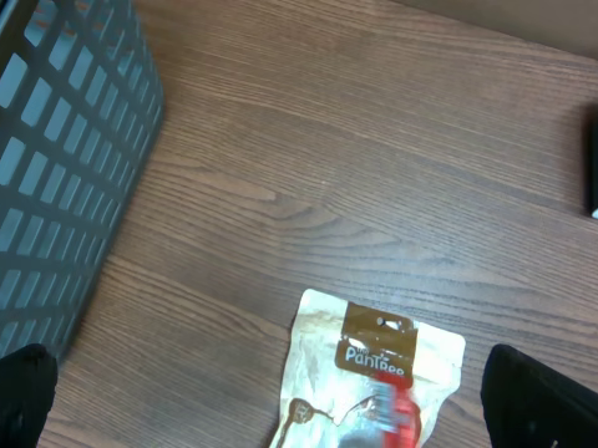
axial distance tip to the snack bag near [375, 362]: 20.1 cm
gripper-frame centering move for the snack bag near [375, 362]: 10.2 cm right, 19.9 cm down
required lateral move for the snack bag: right
